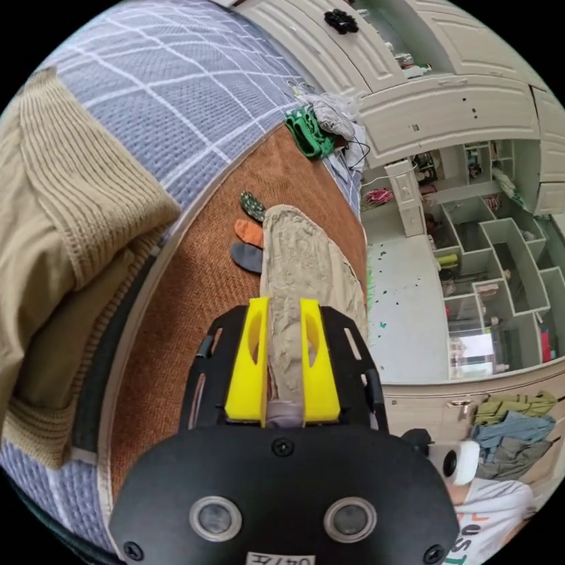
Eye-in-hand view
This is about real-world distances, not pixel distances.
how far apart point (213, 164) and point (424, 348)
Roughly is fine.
3.0 m

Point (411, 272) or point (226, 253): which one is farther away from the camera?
point (411, 272)

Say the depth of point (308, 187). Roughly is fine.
0.9 m

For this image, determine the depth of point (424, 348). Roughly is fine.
2.1 m

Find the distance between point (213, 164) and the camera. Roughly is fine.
0.4 m

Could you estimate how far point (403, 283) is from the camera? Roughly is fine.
2.8 m

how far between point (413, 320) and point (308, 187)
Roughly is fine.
2.6 m

